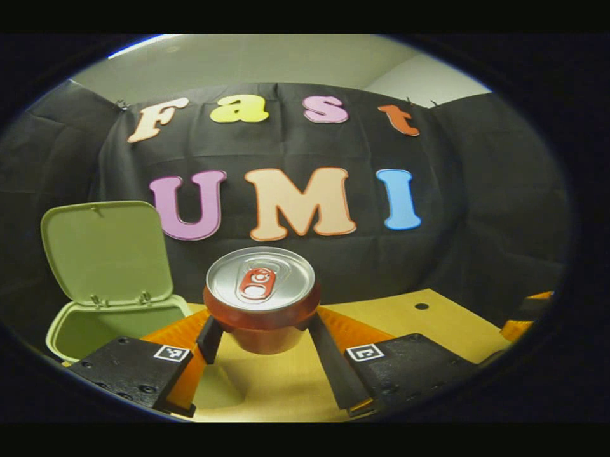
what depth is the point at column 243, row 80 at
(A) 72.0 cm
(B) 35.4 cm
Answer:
(A) 72.0 cm
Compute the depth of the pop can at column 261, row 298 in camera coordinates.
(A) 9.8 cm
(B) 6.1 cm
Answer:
(A) 9.8 cm
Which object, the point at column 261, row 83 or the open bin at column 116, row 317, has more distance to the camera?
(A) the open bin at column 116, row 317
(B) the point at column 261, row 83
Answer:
(B) the point at column 261, row 83
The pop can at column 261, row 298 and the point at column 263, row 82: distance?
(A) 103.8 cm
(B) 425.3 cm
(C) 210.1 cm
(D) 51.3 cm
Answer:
(A) 103.8 cm
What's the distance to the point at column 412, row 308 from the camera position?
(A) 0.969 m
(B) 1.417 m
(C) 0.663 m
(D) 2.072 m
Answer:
(C) 0.663 m
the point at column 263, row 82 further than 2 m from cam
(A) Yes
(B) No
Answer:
(B) No
